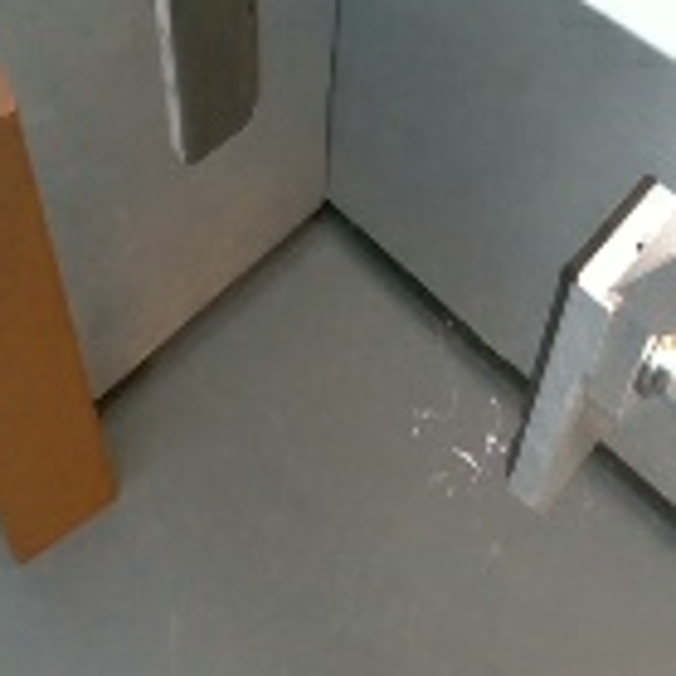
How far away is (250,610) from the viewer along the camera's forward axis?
0.991ft

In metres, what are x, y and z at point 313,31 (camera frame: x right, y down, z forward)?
(-0.013, -0.122, 0.417)

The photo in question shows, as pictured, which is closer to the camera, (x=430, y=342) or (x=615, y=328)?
(x=615, y=328)

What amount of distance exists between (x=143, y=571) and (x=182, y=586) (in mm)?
18

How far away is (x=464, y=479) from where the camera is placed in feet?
1.110

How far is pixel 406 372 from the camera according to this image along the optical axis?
0.369m

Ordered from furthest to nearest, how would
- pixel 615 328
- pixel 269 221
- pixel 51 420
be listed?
pixel 269 221, pixel 51 420, pixel 615 328

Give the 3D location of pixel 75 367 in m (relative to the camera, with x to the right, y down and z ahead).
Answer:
(-0.096, 0.008, 0.276)

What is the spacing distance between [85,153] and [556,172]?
21.5 cm

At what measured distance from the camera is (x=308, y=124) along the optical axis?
0.412 metres

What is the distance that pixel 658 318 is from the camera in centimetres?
10.3

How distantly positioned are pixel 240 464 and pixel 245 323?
0.213 ft

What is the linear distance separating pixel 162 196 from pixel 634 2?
0.312 metres

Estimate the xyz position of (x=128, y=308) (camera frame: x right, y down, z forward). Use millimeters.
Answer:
(-98, -10, 355)

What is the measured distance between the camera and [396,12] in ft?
1.343

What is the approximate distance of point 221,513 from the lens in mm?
325

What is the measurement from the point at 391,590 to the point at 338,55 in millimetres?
226

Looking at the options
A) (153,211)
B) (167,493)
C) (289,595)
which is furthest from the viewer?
(153,211)

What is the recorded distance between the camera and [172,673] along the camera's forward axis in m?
0.287

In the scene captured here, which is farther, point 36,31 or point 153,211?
point 153,211

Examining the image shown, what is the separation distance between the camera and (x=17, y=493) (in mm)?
288

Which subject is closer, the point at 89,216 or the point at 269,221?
the point at 89,216

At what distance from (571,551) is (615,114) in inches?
5.79
